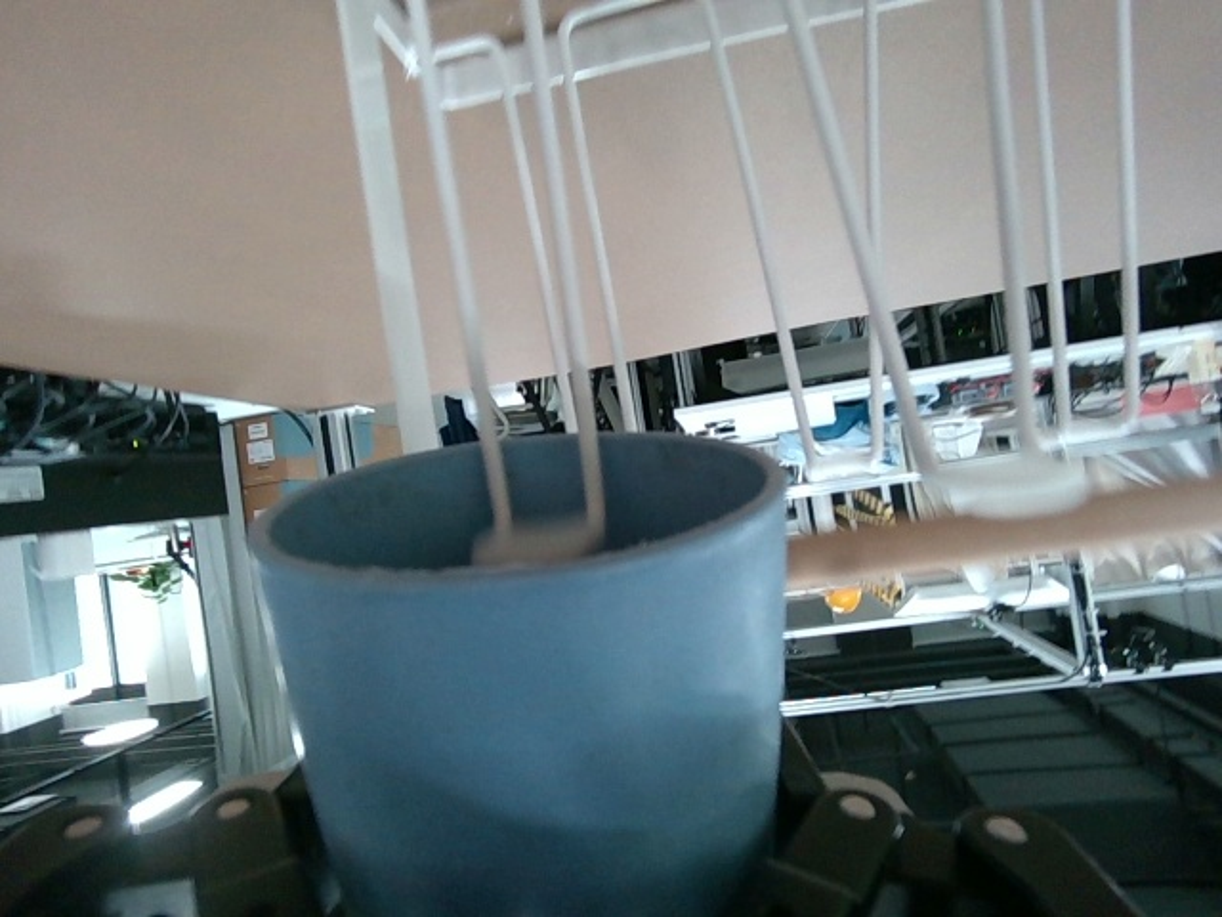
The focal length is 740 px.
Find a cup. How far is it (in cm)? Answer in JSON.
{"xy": [524, 686], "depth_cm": 8.3}
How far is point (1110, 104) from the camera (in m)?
0.358
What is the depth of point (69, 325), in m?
0.449
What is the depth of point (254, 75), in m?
0.237
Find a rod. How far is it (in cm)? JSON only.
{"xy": [1070, 526], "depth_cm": 15.1}
